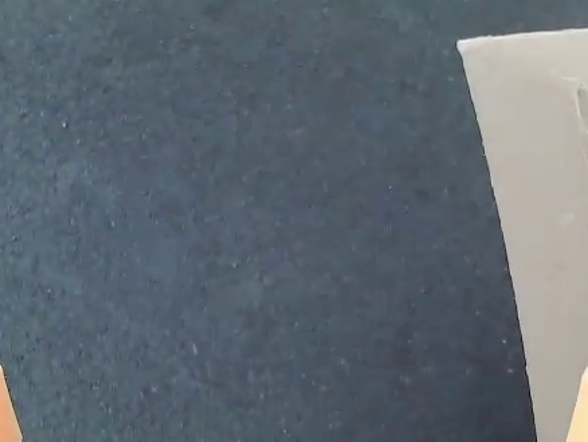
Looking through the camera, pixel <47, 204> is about 27.6 cm away.
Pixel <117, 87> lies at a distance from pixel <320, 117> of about 8.6 cm.
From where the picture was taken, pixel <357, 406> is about 26.5 cm away.
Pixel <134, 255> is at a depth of 27.4 cm.
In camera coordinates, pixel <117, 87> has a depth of 29.8 cm.
